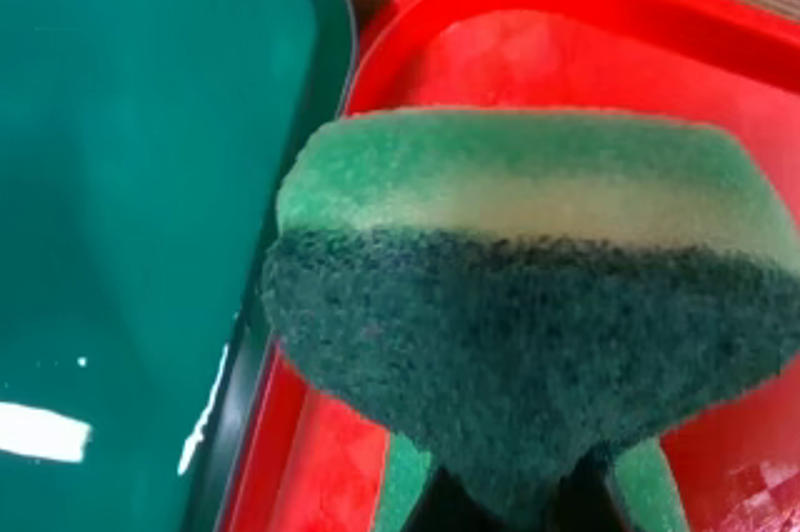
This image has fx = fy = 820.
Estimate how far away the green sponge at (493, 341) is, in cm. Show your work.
Actual size ≈ 4.8 cm
Opposite edges: (268, 308), (760, 381)
Size in pixels = sqrt((760 - 268)^2 + (381 - 308)^2) = 497 px
Distance = focal length * actual size / size in pixels = 820 * 4.8 / 497 = 7.9 cm
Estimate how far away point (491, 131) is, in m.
0.083
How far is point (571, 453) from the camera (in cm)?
7.8
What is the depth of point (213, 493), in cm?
21.0
